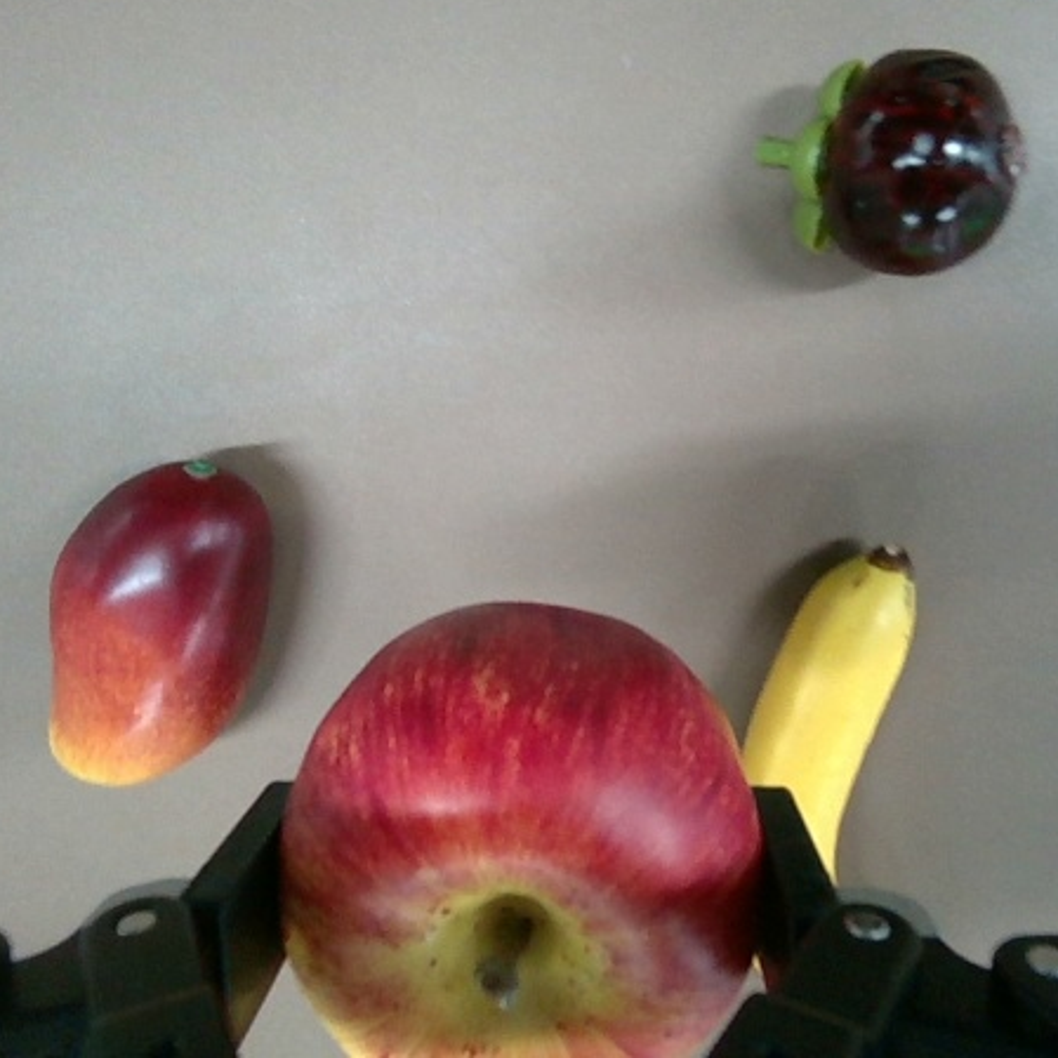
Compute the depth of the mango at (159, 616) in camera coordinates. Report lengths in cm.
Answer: 28.0 centimetres
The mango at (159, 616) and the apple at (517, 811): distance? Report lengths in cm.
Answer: 20.7 centimetres
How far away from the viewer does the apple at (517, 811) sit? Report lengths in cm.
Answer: 11.3 centimetres
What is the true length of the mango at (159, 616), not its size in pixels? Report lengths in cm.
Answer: 10.6 centimetres
